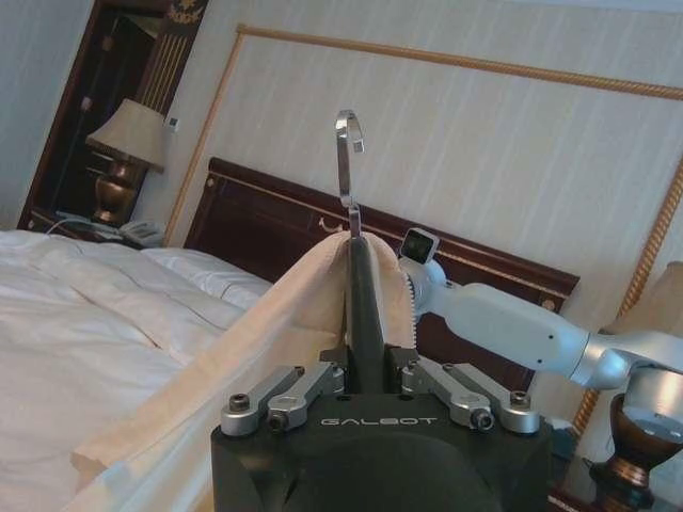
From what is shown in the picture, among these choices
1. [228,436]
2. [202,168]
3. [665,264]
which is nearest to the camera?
[228,436]

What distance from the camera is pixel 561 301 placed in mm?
1589

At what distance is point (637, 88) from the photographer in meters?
1.623

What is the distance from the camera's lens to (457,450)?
0.111m

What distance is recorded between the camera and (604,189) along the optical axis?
161.9cm

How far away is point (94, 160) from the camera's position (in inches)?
126.79

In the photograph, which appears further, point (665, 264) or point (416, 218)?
point (416, 218)

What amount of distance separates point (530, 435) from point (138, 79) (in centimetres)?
385.7

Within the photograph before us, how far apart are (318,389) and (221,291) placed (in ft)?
5.517

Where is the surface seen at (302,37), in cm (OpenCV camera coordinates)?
(-22.4, -122.3, 227.3)

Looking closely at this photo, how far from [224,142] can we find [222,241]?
1.933 ft

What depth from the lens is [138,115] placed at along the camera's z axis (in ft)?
7.546

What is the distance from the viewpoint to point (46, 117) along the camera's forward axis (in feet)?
10.008

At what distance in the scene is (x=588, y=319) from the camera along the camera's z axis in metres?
1.586

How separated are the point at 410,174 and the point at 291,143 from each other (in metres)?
0.680

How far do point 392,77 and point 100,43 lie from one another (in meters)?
2.394

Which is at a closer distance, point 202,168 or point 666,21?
point 666,21

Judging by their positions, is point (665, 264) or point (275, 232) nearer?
point (665, 264)

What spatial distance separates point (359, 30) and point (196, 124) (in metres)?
1.088

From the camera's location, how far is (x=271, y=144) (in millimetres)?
2272

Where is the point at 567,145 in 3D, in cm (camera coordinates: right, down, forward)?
(90.4, -47.5, 169.4)

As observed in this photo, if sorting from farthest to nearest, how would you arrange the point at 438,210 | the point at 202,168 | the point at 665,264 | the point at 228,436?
the point at 202,168 → the point at 438,210 → the point at 665,264 → the point at 228,436

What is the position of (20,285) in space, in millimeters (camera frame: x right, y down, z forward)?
(-826, 57, 1068)
